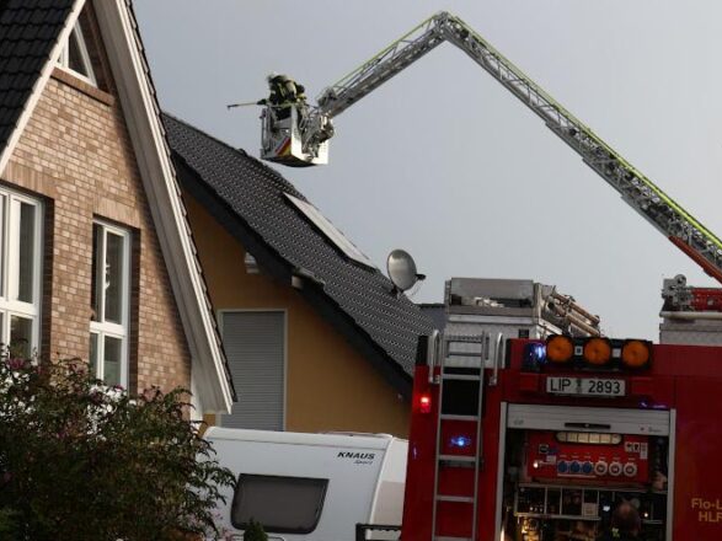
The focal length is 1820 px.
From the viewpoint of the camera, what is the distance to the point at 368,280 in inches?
1210

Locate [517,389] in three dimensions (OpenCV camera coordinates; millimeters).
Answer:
(1171, 890, 13613)

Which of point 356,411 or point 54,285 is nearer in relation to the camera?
point 54,285

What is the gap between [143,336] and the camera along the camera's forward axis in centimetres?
1968

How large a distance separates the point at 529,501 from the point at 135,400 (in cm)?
309

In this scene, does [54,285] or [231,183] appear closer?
[54,285]

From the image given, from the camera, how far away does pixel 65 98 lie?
17.8m

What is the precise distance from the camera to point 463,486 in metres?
13.6

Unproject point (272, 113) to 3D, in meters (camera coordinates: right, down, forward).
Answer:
(-1.73, -3.07, 35.69)

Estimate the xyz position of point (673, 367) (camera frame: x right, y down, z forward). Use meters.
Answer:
(2.32, 0.72, 13.44)

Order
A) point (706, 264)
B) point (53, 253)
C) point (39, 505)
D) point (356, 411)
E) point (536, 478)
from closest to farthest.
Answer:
1. point (39, 505)
2. point (536, 478)
3. point (53, 253)
4. point (356, 411)
5. point (706, 264)

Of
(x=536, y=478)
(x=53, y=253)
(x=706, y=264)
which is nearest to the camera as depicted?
(x=536, y=478)

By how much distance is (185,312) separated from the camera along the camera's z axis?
20.6m

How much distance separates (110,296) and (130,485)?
792cm

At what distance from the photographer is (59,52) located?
16567 mm

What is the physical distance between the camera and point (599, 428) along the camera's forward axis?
13.5 m

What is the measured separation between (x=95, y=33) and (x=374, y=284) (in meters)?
13.0

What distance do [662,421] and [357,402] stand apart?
13.6m

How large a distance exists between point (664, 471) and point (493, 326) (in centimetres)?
293

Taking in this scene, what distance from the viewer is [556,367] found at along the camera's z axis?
44.6 ft

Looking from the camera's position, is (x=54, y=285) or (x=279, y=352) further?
(x=279, y=352)

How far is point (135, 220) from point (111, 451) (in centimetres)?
800

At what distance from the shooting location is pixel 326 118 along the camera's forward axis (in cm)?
3682
